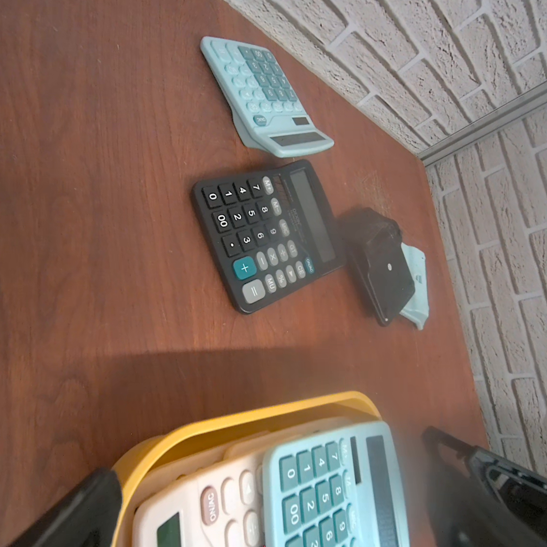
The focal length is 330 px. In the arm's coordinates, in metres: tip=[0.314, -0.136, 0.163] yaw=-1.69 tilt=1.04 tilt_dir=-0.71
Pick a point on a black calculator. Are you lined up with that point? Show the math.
Black calculator: at (265, 212)
Going straight down, the gripper lands at: (140, 449)
Error right in the picture: about 0.111 m
Error up in the picture: about 0.188 m
Picture right, in the arm's axes = (cos(yaw), sin(yaw)) = (cos(-1.69), sin(-1.69)) = (-0.119, -0.993)
Picture up, in the arm's axes = (-sin(yaw), cos(yaw)) = (0.993, -0.119)
Move = error right * picture right + error up * picture up = 0.111 * (-0.119, -0.993) + 0.188 * (0.993, -0.119) = (0.173, -0.133) m
New position = tip + move = (0.314, -0.136) + (0.173, -0.133) = (0.487, -0.269) m
Distance to move = sqrt(0.173^2 + (-0.133)^2) = 0.218 m
Lined up (within 0.02 m)? 0.218 >= 0.02, so no
